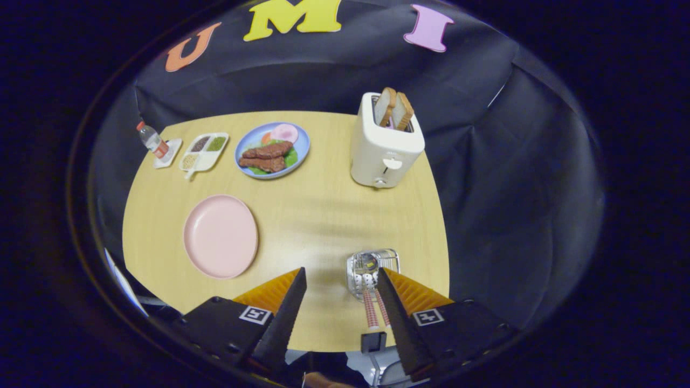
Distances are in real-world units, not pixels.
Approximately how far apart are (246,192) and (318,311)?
350 mm

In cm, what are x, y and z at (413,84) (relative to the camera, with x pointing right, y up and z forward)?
(24.5, 50.5, 49.4)

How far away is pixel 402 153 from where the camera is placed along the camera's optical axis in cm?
30.1

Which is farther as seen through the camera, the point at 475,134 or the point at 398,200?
the point at 475,134

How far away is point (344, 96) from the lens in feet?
1.827

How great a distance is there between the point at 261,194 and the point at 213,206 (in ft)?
0.441

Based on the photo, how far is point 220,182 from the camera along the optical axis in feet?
1.196

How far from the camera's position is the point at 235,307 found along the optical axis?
0.059m

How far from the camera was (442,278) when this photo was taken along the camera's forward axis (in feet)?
1.097

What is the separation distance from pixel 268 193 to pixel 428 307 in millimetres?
401

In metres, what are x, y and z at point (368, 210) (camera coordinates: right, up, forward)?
(0.045, -0.035, 0.404)

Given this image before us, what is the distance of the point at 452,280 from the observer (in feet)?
2.634

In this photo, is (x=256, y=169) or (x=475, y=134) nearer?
(x=256, y=169)

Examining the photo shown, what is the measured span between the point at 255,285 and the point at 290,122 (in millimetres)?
539

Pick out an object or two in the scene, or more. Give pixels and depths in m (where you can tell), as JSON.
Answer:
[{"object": "white toaster", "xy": [385, 146], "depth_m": 0.290}, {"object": "wooden table", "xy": [318, 205], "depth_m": 0.391}, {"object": "pink plate", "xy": [220, 236], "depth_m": 0.302}, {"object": "wire cutlery holder", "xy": [373, 272]}]

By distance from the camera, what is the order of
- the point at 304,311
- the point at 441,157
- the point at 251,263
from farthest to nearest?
the point at 441,157 > the point at 251,263 > the point at 304,311

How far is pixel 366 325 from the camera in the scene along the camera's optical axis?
26.2 centimetres

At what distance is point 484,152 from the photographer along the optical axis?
0.586 metres
